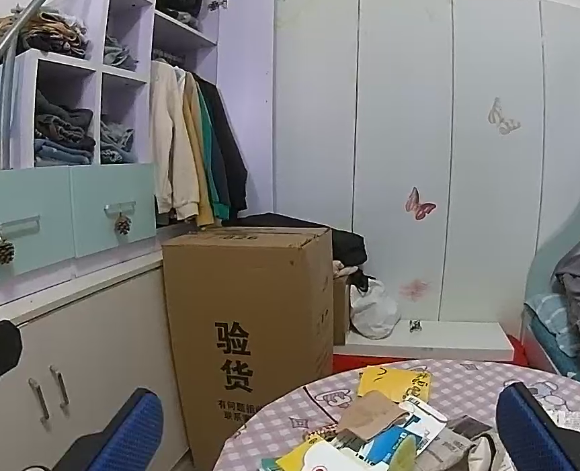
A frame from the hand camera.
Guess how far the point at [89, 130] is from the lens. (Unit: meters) 1.022m.
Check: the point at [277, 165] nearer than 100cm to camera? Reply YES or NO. NO.
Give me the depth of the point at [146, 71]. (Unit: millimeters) 1234mm.
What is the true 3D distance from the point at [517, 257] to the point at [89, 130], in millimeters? 1599mm.
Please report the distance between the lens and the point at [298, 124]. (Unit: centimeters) 169.9cm.
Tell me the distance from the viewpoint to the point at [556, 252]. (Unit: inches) 56.4in.
